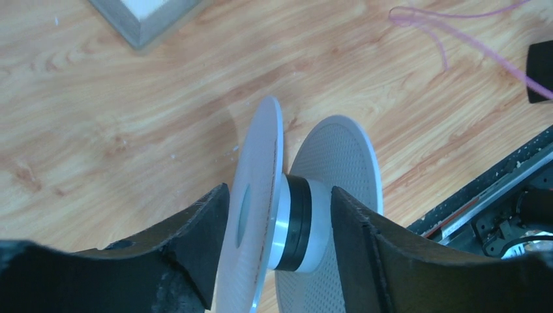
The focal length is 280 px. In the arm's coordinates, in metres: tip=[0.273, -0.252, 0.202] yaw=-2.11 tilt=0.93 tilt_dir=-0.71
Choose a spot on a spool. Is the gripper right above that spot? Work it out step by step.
Spool: at (283, 241)
Where the gripper would land: (242, 177)
Gap right in the picture ≈ 0.013 m
Gap up in the picture ≈ -0.037 m
Picture right, in the arm's axes = (cos(yaw), sin(yaw)) = (cos(-2.11), sin(-2.11)) = (-0.513, -0.858)
Picture up, in the arm's axes = (-sin(yaw), cos(yaw)) = (0.858, -0.513)
Move = gap right · picture right + gap up · picture up = 0.013 · (-0.513, -0.858) + (-0.037) · (0.858, -0.513) = (-0.038, 0.008) m
Target = tip + move = (0.273, -0.252) + (-0.038, 0.008) = (0.235, -0.244) m
Distance to move = √((-0.038)² + 0.008²) = 0.039 m
Lined up (within 0.02 m)? 0.039 ≥ 0.02, so no
